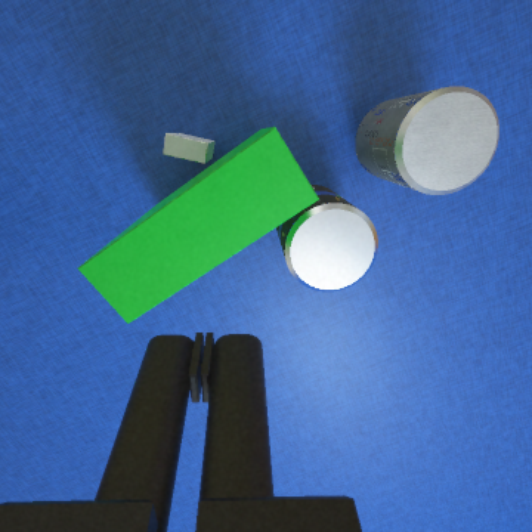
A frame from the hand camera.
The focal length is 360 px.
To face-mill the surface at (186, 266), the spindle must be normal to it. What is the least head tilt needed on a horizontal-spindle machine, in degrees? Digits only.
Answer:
90
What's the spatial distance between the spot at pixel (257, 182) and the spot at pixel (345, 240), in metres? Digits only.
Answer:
0.120
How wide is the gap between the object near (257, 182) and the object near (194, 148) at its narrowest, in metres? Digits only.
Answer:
0.005
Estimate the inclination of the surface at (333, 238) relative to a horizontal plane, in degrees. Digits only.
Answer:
0
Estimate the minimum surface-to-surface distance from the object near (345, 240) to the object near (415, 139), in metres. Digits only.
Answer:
0.036
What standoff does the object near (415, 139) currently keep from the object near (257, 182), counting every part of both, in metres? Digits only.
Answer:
0.071
